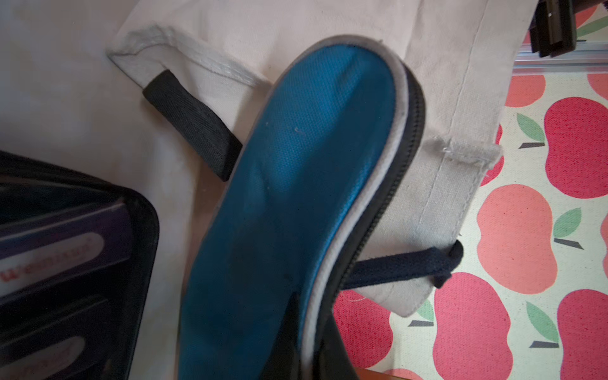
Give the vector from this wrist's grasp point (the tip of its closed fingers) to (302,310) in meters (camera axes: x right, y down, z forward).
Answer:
(-0.001, -0.013, -0.027)

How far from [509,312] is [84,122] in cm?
63.5

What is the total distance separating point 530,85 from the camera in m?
0.469

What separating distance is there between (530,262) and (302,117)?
56.7 cm

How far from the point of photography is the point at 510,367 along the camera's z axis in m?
0.385

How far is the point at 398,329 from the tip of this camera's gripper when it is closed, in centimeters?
43.6

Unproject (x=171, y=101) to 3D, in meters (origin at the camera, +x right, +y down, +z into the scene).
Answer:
(-0.082, -0.048, 0.131)

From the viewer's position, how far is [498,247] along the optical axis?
42.1cm

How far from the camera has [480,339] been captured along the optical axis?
398mm

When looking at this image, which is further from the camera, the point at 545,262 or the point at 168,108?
the point at 545,262

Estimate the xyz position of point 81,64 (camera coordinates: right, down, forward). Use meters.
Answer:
(-0.120, -0.060, 0.114)

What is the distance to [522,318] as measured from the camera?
395 mm

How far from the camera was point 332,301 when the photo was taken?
0.225 ft

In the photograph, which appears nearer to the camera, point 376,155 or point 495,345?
point 376,155

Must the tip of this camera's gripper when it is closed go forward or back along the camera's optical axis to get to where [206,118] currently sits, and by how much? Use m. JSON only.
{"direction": "forward", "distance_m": 0.036}

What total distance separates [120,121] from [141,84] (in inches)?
1.04

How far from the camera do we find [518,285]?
404mm

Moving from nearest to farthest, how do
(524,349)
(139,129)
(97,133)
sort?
(97,133) < (139,129) < (524,349)

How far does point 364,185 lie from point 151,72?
0.155 metres

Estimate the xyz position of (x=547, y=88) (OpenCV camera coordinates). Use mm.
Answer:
(532, -194, 462)

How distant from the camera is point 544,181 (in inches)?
16.93

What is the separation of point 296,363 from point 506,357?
1.814ft

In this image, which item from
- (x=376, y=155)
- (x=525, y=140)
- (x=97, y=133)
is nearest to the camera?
(x=376, y=155)

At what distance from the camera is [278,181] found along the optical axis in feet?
0.305

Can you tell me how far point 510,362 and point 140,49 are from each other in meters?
0.661

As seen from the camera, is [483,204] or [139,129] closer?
[139,129]

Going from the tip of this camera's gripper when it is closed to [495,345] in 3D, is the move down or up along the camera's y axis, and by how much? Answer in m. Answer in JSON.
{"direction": "down", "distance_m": 0.229}
